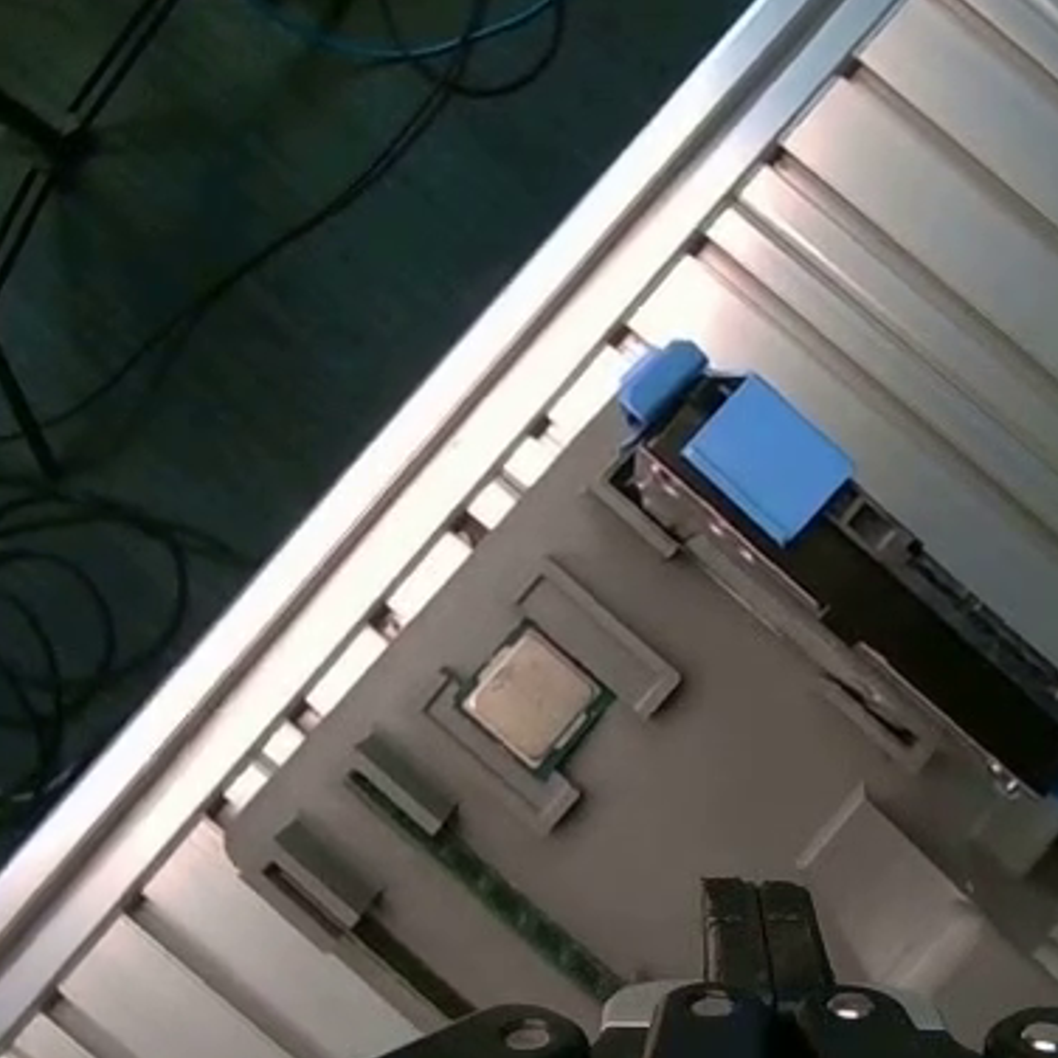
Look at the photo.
The true width of the processor chip is three centimetres.
